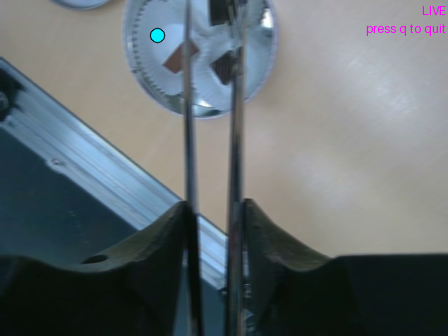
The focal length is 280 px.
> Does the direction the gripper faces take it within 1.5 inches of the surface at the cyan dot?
No.
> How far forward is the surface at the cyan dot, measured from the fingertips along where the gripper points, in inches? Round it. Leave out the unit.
8
